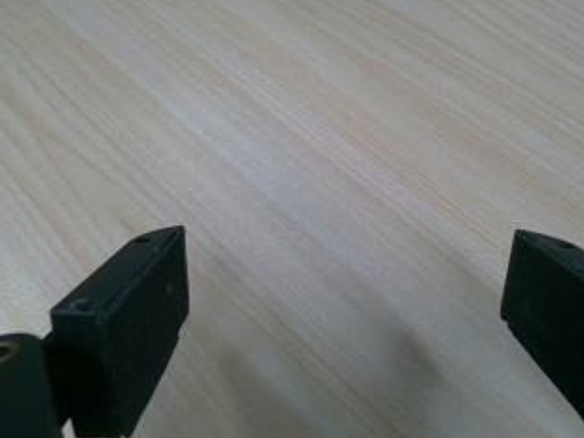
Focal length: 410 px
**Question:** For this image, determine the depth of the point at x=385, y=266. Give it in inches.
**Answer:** 5.3 inches

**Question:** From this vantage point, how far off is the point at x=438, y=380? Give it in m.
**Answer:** 0.118 metres

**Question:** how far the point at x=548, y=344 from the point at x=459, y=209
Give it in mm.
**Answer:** 75 millimetres

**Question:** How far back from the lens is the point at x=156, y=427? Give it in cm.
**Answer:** 10.9 centimetres

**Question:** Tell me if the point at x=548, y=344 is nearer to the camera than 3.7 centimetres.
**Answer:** no

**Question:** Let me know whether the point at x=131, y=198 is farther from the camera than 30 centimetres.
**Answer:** no

